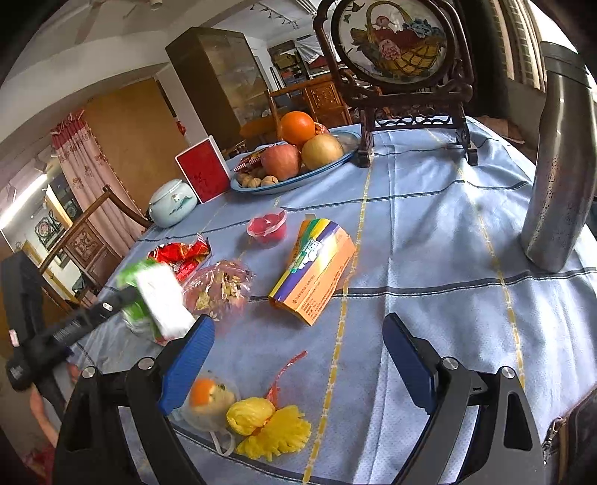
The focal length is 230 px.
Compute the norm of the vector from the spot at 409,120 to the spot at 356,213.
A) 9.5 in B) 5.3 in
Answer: A
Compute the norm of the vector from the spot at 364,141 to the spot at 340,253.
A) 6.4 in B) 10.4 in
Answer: B
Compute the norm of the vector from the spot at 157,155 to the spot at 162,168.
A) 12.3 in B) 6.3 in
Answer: B
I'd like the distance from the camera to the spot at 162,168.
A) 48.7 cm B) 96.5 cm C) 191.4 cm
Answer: C
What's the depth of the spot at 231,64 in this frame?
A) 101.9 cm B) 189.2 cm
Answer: B
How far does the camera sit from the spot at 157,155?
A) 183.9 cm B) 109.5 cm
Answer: A
